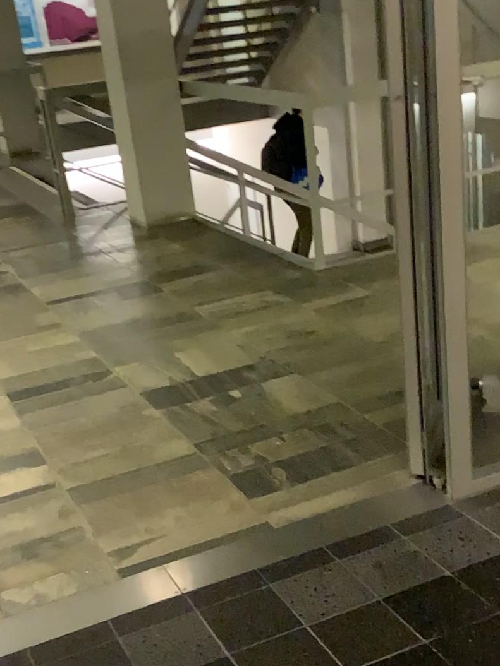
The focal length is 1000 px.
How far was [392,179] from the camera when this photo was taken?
2680 mm

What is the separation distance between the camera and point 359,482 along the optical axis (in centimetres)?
293

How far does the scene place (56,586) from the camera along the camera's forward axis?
258cm

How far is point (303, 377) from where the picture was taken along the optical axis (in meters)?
3.79

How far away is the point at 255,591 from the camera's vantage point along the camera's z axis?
246 cm

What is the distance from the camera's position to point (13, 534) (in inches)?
113

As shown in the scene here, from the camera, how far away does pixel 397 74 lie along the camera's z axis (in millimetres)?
2527

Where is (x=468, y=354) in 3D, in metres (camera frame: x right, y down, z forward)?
(0.73, 0.07, 3.35)

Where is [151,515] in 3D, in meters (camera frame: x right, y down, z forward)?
(-0.28, 0.53, 2.88)

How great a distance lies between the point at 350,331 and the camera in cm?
426

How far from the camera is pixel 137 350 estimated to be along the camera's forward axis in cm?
432

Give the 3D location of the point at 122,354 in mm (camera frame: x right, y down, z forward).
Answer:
(-540, 92, 4275)
